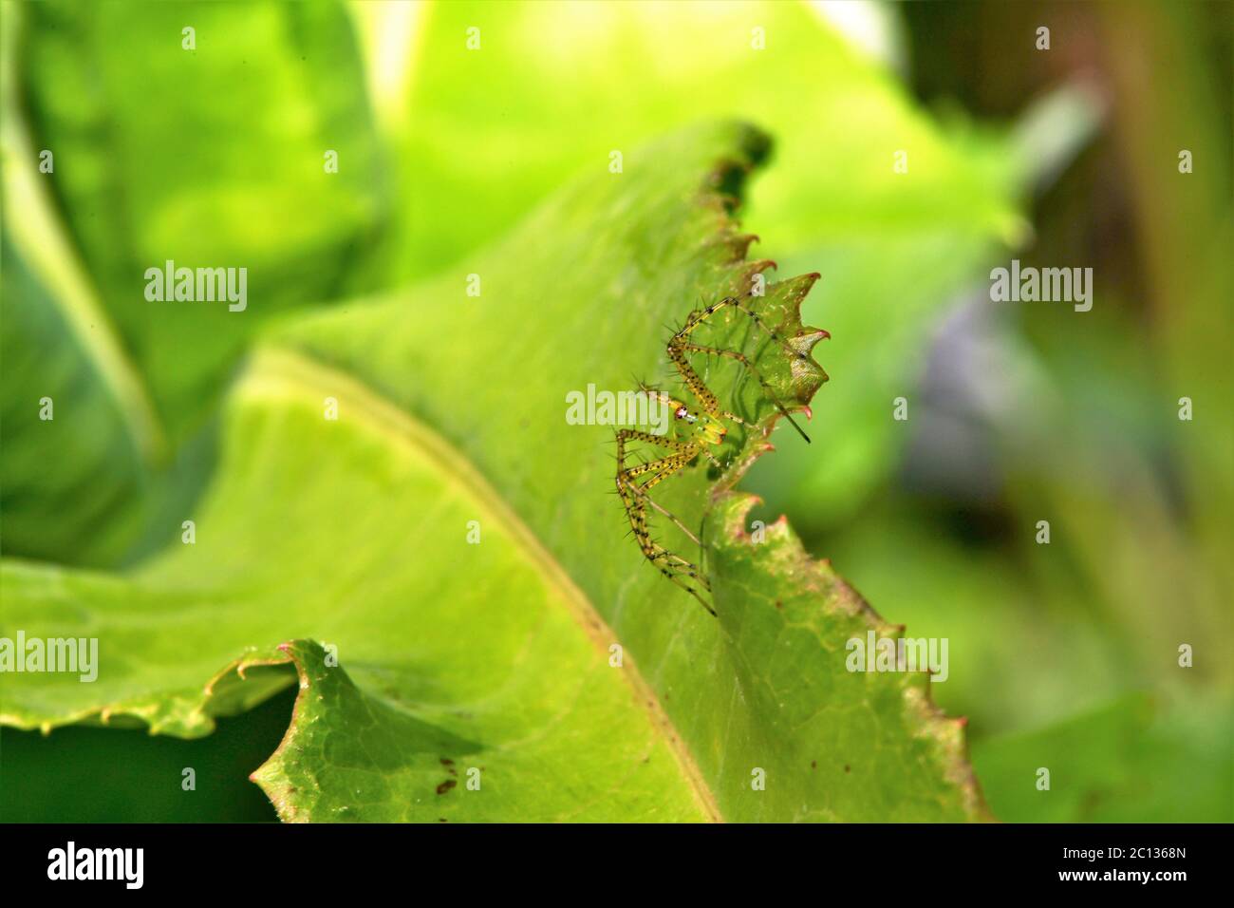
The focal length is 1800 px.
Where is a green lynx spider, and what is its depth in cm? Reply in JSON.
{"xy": [686, 441], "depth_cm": 21.3}
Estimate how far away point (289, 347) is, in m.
0.267
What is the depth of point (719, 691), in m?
0.191
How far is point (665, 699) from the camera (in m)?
0.197
